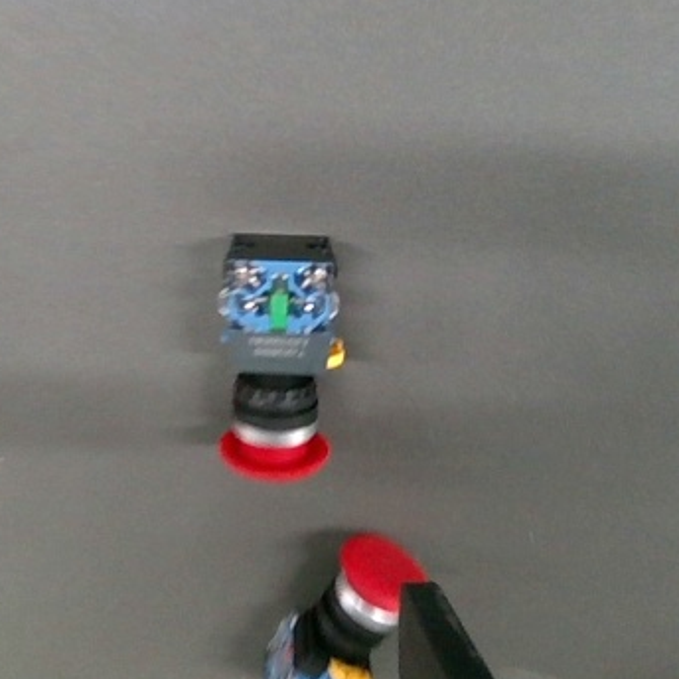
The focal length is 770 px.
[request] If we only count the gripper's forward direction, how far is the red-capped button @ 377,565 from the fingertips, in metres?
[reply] 0.127 m
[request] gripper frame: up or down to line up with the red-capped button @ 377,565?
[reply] down
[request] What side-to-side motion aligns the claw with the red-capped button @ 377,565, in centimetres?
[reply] 6.7 cm to the right
